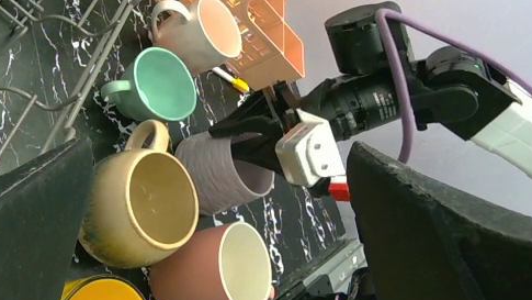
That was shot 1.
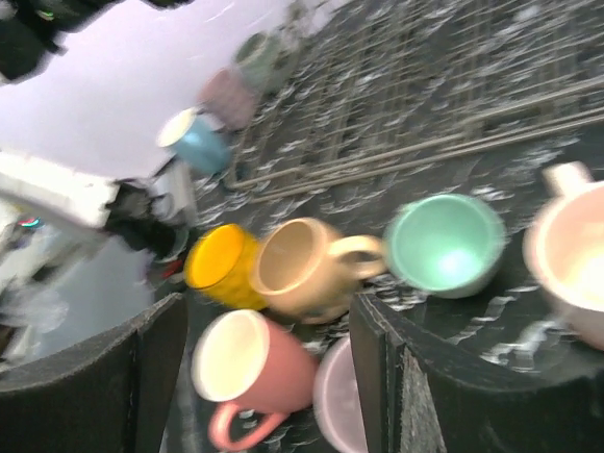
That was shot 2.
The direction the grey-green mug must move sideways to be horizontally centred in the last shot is left.
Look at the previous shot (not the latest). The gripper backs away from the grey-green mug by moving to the right.
